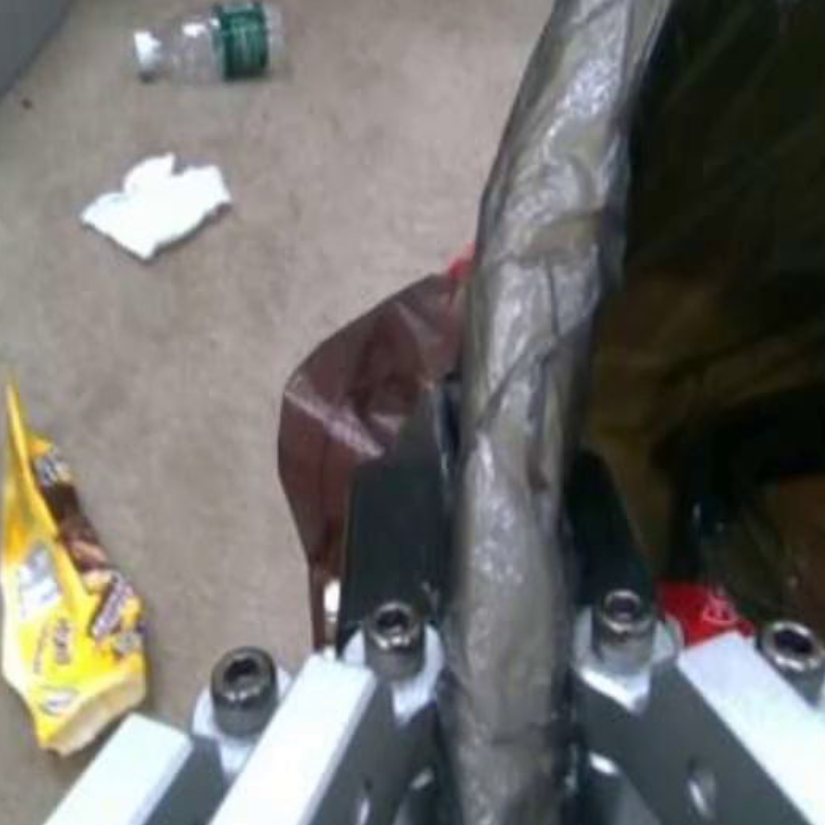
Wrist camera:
Checking the bottle against the tissue, the one with less depth is the tissue.
Physically, the bottle is about 17.0 cm in length.
The yellow wrapper has a depth from the camera of 45.9 cm.
